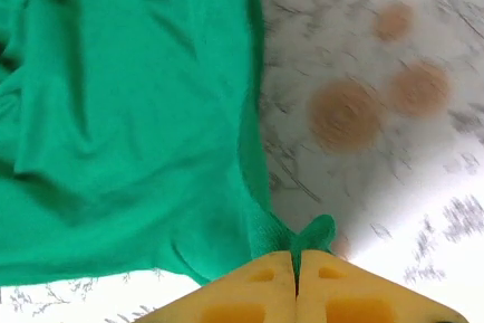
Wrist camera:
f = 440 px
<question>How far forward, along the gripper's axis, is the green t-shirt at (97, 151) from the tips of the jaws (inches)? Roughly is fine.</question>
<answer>7 in</answer>
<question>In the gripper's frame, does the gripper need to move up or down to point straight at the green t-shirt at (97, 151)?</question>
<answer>down</answer>
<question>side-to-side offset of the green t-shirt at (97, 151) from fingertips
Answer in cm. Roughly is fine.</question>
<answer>left: 13 cm</answer>
